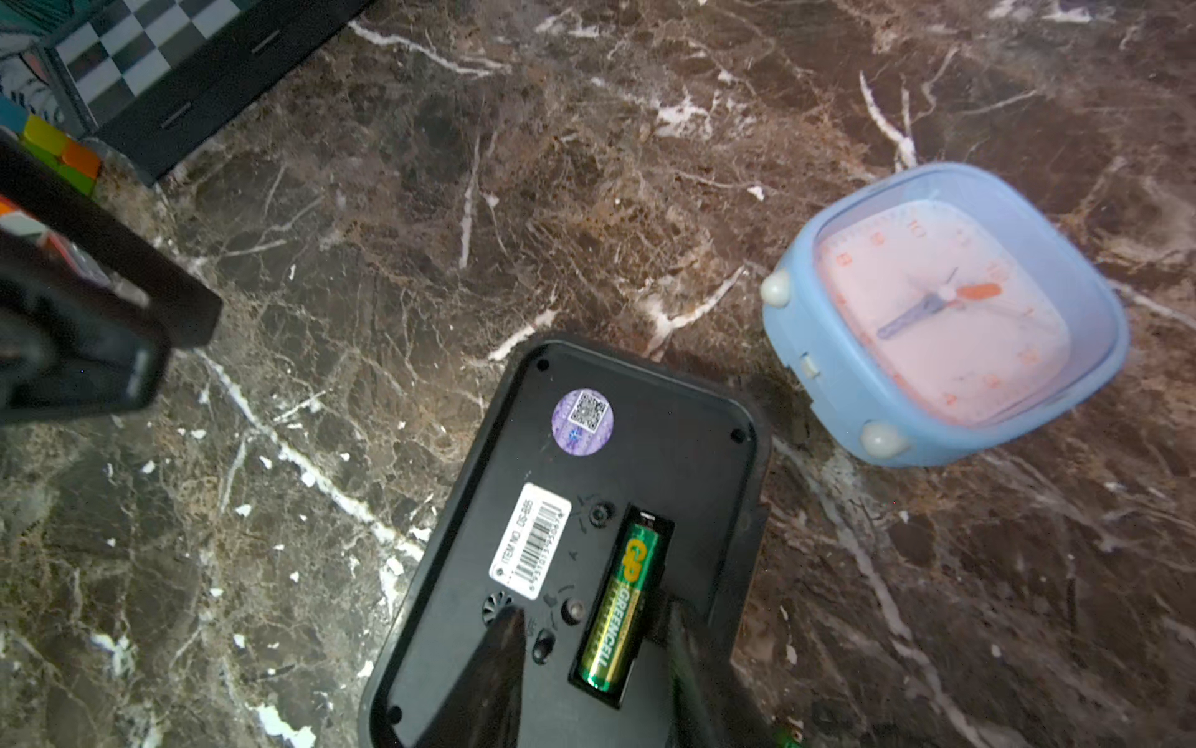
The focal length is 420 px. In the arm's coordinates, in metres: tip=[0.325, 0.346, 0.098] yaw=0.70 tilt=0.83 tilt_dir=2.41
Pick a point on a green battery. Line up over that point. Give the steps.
Green battery: pixel (621, 603)
Where the gripper would land: (615, 603)
Gap right in the image ~ 0.002 m
Gap up in the image ~ 0.001 m
Image right, in the arm's axes = (cos(yaw), sin(yaw)) = (cos(0.70), sin(0.70)) = (0.765, 0.644)
Image up, in the arm's axes = (-sin(yaw), cos(yaw)) = (-0.644, 0.765)
Move = gap right * image right + gap up * image up = 0.002 * (0.765, 0.644) + 0.001 * (-0.644, 0.765) = (0.001, 0.002) m
Goal = tip + move = (0.325, 0.346) + (0.001, 0.002) = (0.326, 0.348) m
Length of the move = sqrt(0.001**2 + 0.002**2) = 0.002 m
Lined up before the move (within 0.02 m)? 0.002 < 0.02, so yes
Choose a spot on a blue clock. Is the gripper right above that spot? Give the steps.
Blue clock: pixel (939, 310)
Where the gripper would land: (615, 603)
Gap right in the image ~ 0.114 m
Gap up in the image ~ 0.089 m
Image right, in the arm's axes = (cos(yaw), sin(yaw)) = (cos(0.70), sin(0.70)) = (0.765, 0.644)
Image up, in the arm's axes = (-sin(yaw), cos(yaw)) = (-0.644, 0.765)
Move = gap right * image right + gap up * image up = 0.114 * (0.765, 0.644) + 0.089 * (-0.644, 0.765) = (0.030, 0.142) m
Goal = tip + move = (0.325, 0.346) + (0.030, 0.142) = (0.355, 0.488) m
Length of the move = sqrt(0.030**2 + 0.142**2) = 0.145 m
Lined up (within 0.02 m)? 0.145 >= 0.02, so no
